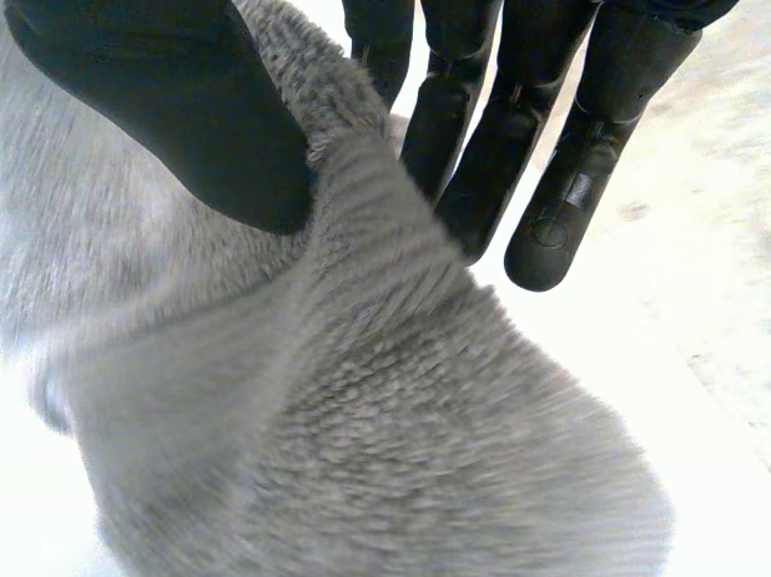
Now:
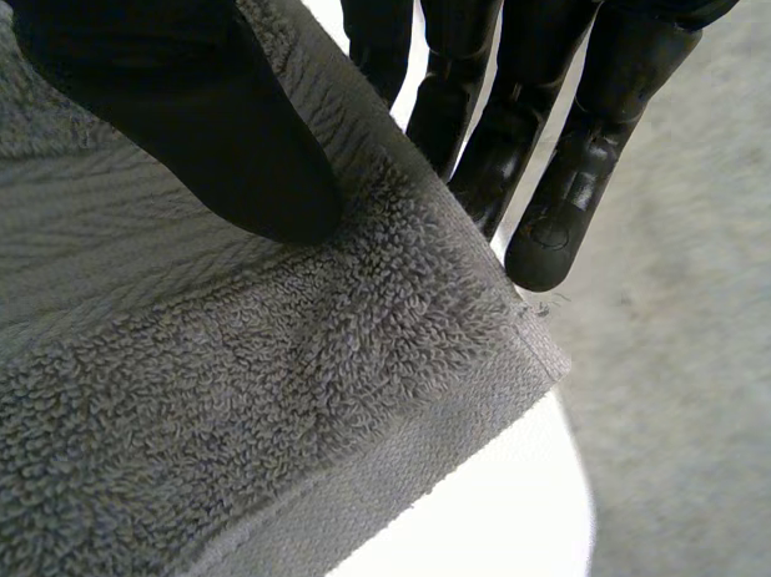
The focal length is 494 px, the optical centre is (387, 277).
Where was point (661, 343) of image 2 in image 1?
out of view
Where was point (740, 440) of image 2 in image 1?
out of view
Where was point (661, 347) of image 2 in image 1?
out of view
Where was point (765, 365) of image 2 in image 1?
out of view
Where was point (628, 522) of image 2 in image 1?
out of view
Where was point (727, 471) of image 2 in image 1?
out of view
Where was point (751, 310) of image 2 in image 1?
out of view
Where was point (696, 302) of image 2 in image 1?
out of view
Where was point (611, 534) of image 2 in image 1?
out of view
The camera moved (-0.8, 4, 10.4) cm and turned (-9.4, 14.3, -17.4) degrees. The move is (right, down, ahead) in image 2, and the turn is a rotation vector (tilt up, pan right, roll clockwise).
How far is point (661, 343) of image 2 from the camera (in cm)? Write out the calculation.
Match in image 1: out of view, so can't triangulate
Depth ≈ 53.7 cm
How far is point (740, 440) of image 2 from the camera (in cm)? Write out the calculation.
Match in image 1: out of view, so can't triangulate
Depth ≈ 51.6 cm
